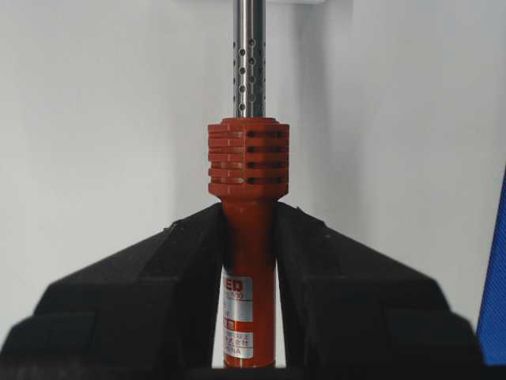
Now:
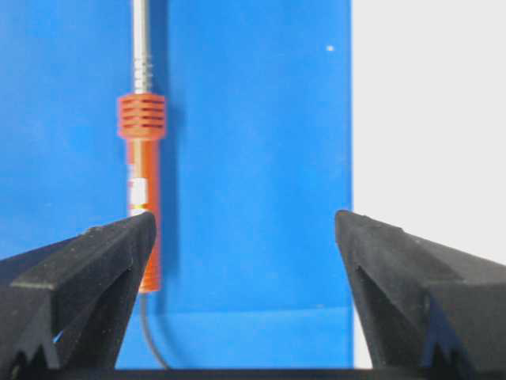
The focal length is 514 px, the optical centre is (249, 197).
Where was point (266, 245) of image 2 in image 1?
out of view
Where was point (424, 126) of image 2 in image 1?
out of view
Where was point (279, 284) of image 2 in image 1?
out of view
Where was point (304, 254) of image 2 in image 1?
out of view
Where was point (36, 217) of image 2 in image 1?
out of view
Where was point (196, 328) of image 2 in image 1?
out of view
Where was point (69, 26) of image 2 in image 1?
out of view
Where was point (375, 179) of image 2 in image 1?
out of view
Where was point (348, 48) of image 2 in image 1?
out of view
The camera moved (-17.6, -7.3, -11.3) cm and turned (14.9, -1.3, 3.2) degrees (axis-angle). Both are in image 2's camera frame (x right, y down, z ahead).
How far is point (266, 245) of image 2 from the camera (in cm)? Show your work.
Match in image 1: out of view, so can't triangulate
Estimated depth ≈ 30.5 cm
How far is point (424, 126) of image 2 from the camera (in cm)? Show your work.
Match in image 1: out of view, so can't triangulate
Estimated depth ≈ 31.0 cm
